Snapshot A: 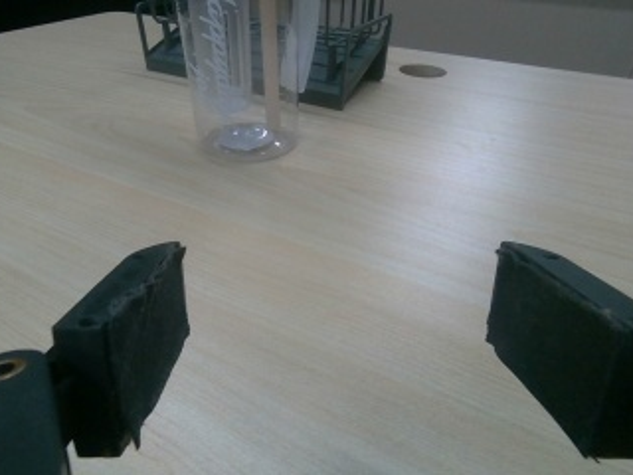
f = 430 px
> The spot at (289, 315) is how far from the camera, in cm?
18.3
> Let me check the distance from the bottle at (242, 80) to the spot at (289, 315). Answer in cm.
15.4
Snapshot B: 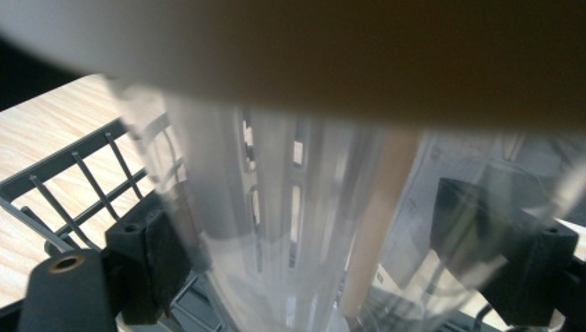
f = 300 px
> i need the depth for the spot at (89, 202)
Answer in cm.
25.8
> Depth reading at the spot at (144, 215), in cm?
6.8
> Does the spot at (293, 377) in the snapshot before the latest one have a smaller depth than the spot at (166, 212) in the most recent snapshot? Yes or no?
No
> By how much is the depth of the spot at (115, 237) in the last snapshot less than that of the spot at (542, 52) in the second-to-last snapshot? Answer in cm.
134.3
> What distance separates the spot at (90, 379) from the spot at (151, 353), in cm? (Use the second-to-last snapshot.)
1.4
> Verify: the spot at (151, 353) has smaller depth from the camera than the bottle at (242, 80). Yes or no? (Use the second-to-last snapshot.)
Yes
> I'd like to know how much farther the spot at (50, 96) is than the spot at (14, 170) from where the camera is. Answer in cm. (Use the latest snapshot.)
9.6
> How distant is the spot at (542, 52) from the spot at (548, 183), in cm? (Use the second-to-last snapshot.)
138.1
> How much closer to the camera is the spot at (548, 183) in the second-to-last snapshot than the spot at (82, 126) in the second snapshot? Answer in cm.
5.3
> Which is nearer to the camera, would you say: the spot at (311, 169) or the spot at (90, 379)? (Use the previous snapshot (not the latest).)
spot at (90, 379)
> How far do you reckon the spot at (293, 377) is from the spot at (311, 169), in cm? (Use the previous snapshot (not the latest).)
16.0
